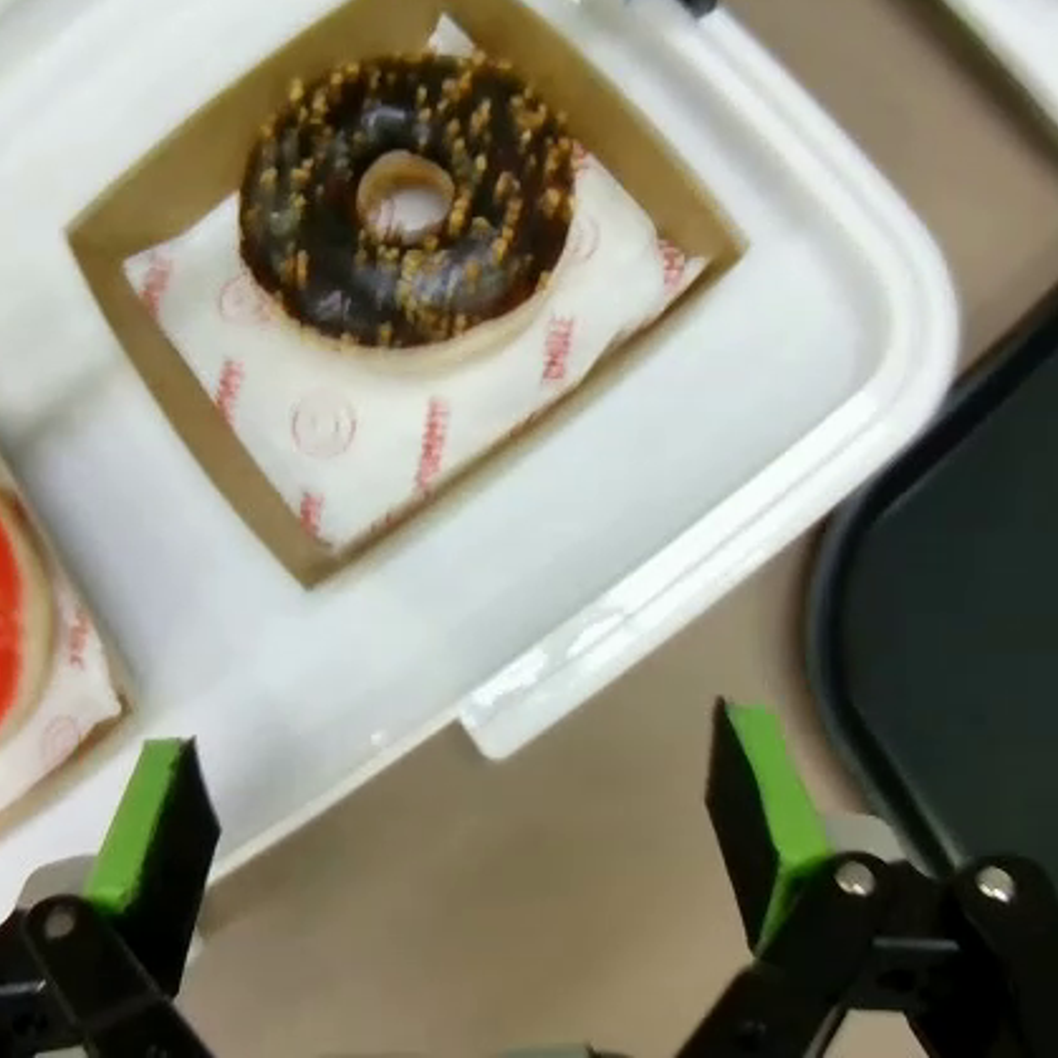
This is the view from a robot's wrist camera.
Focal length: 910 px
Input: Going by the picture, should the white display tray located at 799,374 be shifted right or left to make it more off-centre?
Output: right
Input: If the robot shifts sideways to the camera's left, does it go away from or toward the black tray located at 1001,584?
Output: away from
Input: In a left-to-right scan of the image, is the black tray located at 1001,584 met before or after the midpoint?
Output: after
